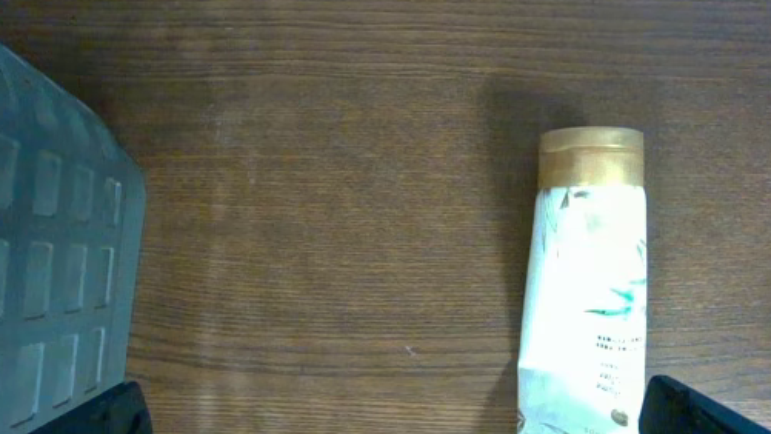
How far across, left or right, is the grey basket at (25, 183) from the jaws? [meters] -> left 0.127
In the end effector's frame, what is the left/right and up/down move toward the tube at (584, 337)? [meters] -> right 0.089, down 0.079
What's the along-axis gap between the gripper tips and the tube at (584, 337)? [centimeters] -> 12.1
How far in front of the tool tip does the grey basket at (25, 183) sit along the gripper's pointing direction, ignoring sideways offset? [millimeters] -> 88
